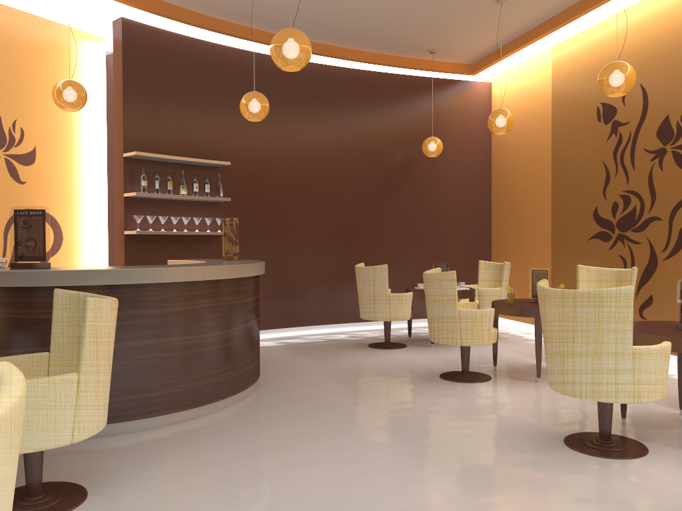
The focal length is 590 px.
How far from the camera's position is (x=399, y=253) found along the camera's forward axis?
29.2 ft

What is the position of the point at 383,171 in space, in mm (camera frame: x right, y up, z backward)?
(639, 1252, -8779)

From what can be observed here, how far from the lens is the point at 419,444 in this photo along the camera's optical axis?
12.1 feet

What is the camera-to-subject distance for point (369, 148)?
8685 millimetres

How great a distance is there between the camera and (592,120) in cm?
715

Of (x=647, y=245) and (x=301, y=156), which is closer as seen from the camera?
(x=647, y=245)

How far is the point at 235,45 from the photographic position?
25.5 ft

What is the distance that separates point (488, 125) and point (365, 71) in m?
2.63

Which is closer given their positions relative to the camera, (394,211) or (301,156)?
(301,156)

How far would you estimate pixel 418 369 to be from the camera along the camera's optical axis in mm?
5877

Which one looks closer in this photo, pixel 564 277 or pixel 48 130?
pixel 48 130

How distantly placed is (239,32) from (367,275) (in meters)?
3.43

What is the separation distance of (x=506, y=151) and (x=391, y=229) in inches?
83.9

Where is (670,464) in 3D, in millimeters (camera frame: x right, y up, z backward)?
(1863, -1181, -3341)

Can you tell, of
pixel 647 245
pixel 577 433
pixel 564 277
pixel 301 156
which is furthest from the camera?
pixel 301 156

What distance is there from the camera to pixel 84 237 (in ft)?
23.1

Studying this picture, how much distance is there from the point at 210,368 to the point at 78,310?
133cm

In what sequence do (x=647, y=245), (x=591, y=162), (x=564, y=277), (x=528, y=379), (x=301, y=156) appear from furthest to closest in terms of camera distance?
(x=301, y=156)
(x=564, y=277)
(x=591, y=162)
(x=647, y=245)
(x=528, y=379)

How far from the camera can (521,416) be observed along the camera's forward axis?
4280 mm

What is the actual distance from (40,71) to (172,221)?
217 centimetres

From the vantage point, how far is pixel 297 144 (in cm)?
817

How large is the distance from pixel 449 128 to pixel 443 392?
5.28 metres

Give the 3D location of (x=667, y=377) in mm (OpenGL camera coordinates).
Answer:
(1880, -705, -3405)
